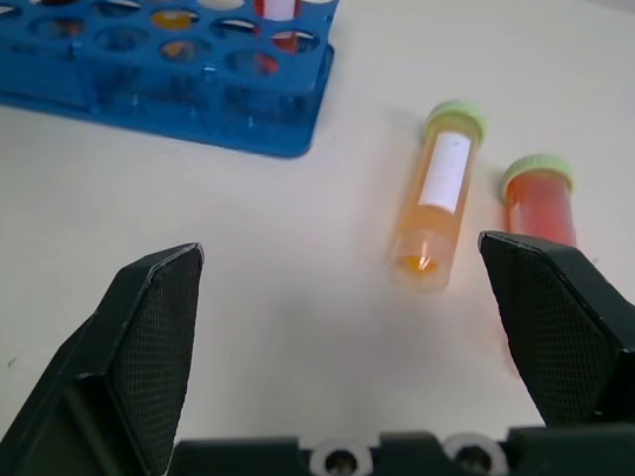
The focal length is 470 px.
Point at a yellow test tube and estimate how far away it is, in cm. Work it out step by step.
Pixel: (426, 235)
Edge pixels: (409, 188), (465, 201)
Apparent size = sqrt((465 - 409)^2 + (201 - 188)^2) = 57 px
True size: about 2.8 cm
Distance = focal length * true size / apparent size = 470 * 2.8 / 57 = 23.1 cm
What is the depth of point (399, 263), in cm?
22.3
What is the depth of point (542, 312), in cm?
7.9
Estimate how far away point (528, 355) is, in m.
0.09
